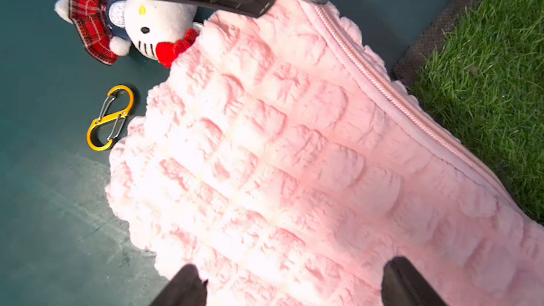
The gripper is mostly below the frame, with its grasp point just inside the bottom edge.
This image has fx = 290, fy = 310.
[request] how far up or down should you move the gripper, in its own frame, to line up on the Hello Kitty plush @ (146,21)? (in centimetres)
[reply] Up 5.3cm.
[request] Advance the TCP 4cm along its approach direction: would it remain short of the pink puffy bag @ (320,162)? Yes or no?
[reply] Yes.
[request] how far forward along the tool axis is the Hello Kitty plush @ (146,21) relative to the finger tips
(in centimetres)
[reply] 14.8cm.
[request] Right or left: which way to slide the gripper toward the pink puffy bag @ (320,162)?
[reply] Right.
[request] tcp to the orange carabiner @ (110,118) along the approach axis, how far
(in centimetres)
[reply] 14.7cm.
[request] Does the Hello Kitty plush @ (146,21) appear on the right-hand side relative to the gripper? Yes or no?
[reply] No.
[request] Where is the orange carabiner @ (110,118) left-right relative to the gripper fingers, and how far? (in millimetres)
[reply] Left 145mm.
